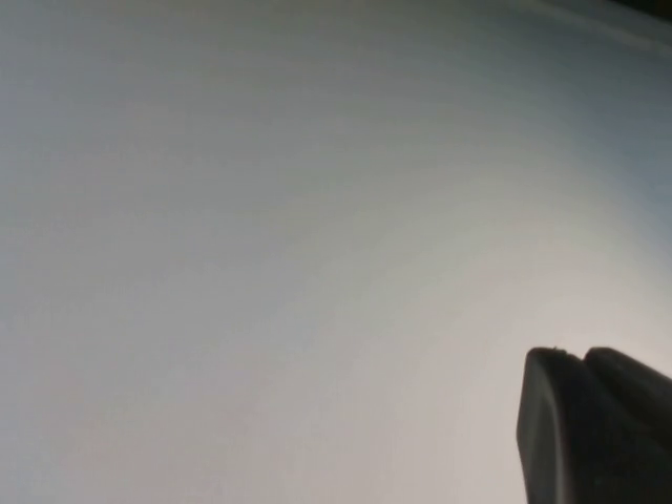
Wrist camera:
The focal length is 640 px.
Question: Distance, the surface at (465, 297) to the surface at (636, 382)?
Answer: Somewhere around 31.6 cm.

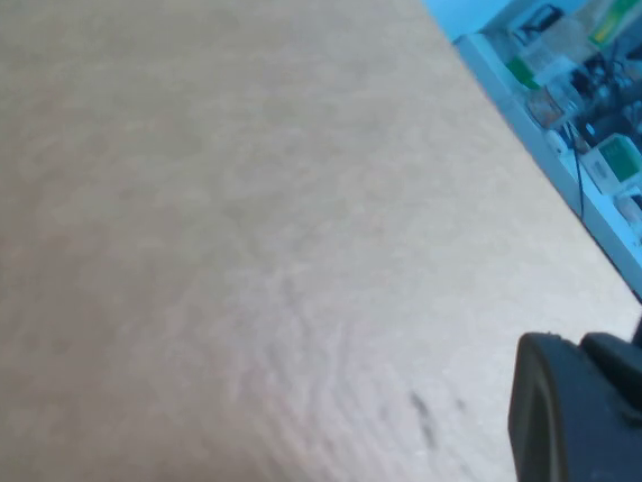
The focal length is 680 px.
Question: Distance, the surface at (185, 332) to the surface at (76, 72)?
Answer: Somewhere around 6.5 cm.

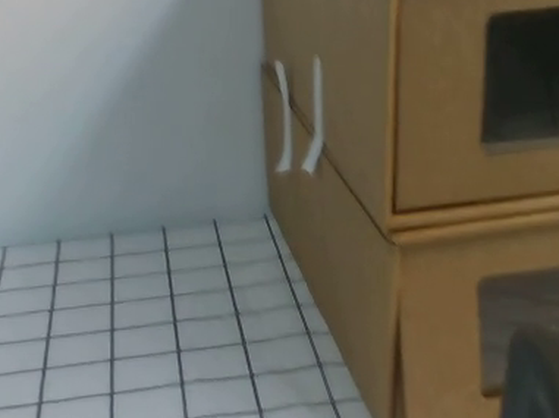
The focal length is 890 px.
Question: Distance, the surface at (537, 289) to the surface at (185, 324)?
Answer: Somewhere around 26.4 cm.

